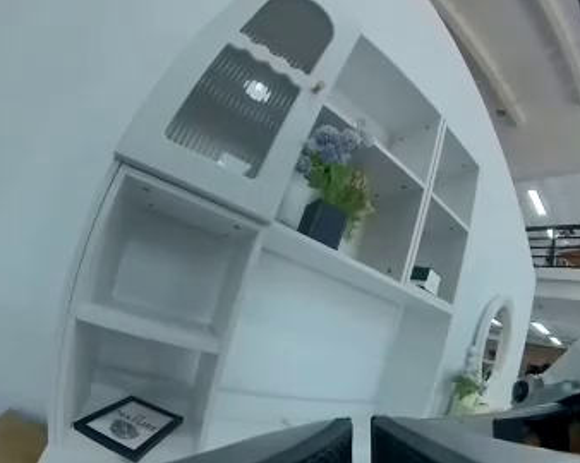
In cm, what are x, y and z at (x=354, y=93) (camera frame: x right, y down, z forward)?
(21.1, -51.4, 91.8)

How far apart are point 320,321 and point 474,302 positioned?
3.465 feet

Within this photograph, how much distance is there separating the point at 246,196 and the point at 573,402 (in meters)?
0.518

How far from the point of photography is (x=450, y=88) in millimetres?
1318

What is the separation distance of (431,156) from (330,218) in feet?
1.427

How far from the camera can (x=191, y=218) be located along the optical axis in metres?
0.620

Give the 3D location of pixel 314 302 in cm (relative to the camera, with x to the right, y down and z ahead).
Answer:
(7.5, 22.7, 80.9)

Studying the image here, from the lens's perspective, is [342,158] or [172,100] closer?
[172,100]

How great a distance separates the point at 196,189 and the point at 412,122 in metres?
0.823

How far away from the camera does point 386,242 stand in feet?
2.529

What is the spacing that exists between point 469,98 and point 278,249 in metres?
1.659

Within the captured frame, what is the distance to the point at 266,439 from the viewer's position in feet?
0.245

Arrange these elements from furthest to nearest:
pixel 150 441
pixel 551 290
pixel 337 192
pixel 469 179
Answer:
pixel 551 290 > pixel 469 179 > pixel 337 192 > pixel 150 441

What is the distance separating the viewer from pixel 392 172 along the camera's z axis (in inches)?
28.94

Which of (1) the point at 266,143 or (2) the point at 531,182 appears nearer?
(1) the point at 266,143

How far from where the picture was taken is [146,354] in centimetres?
60.1

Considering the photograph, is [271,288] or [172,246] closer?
[172,246]

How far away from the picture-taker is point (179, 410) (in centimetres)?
58.5

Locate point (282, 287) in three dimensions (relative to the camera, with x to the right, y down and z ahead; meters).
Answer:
(-0.026, 0.165, 0.775)

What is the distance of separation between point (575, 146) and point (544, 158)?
26.64 inches

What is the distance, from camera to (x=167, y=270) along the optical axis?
25.89 inches

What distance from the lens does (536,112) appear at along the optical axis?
3.596 meters

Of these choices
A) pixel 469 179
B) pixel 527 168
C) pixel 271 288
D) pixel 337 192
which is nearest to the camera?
pixel 337 192
